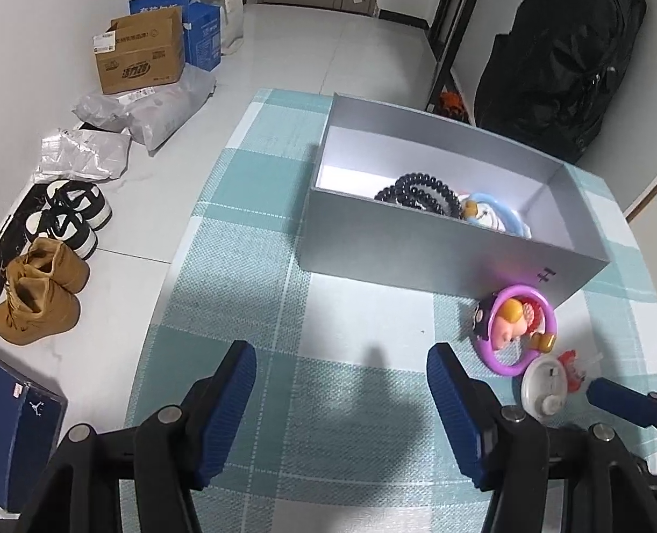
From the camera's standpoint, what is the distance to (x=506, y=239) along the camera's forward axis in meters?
0.144

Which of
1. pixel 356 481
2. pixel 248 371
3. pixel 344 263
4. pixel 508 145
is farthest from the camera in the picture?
pixel 508 145

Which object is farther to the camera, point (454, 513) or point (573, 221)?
point (573, 221)

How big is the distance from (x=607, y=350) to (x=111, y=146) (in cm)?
106.6

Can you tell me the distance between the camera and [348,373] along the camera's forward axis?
0.519 ft

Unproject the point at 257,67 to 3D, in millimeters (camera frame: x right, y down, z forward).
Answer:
(-299, -820, 1165)

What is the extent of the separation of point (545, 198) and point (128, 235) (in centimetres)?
78.5

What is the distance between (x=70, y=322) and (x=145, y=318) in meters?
0.180

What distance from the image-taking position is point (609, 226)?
0.865 feet

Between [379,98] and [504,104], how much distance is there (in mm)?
754

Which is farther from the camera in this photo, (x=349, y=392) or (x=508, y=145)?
(x=508, y=145)

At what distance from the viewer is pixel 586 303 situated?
8.00 inches

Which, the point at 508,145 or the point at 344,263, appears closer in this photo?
the point at 344,263

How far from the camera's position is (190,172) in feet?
2.619

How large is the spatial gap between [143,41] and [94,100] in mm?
237

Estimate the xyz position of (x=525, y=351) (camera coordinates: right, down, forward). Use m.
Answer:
(0.121, 0.053, 0.173)

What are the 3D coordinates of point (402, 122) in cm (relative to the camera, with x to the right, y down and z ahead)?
(4.8, -9.5, 20.1)

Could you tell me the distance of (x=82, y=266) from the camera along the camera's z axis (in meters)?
0.578

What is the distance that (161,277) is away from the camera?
2.071 ft

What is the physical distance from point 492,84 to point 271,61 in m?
1.035

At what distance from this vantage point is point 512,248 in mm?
148

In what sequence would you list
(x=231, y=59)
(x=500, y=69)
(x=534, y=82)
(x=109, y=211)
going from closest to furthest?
(x=534, y=82), (x=500, y=69), (x=109, y=211), (x=231, y=59)

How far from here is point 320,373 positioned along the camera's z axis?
15.6cm
